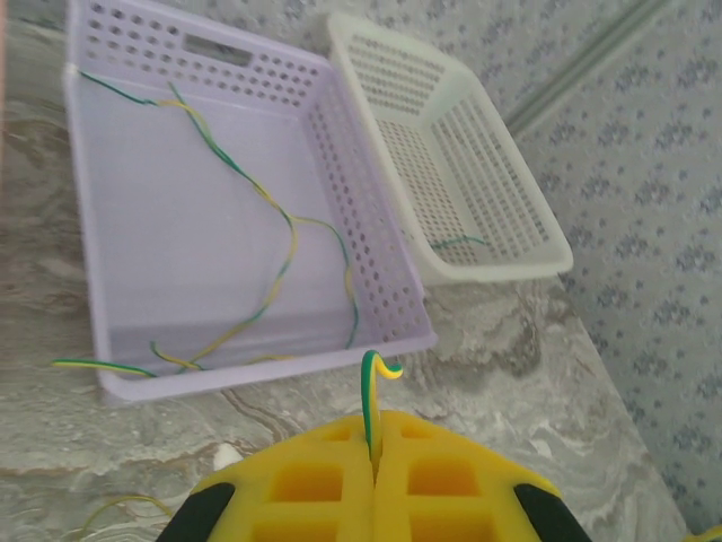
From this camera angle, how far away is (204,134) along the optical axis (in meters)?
0.445

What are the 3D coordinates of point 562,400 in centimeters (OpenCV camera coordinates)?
(25.3, 16.6, 56.9)

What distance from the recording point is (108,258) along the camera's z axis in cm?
33.5

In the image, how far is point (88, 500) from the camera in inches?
10.41

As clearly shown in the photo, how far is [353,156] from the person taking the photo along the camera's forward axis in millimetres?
460

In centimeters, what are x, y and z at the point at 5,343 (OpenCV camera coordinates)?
(-23.0, 4.6, 27.8)

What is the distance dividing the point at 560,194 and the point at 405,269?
515 millimetres

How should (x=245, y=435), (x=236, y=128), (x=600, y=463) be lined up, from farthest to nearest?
1. (x=600, y=463)
2. (x=236, y=128)
3. (x=245, y=435)

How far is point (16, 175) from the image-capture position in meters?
0.330

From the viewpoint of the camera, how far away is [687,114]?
2.078 feet

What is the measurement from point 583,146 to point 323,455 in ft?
2.673

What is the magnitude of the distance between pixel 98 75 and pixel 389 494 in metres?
0.480

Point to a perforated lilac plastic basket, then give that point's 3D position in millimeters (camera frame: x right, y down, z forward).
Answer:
[361, 192], at (-5, -80, 450)

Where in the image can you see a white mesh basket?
(496, 169)

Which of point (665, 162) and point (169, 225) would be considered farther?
point (665, 162)

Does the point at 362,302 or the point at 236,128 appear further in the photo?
the point at 236,128

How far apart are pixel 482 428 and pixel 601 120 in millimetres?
557

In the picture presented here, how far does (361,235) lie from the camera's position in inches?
17.80

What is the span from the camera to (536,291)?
65.9 cm
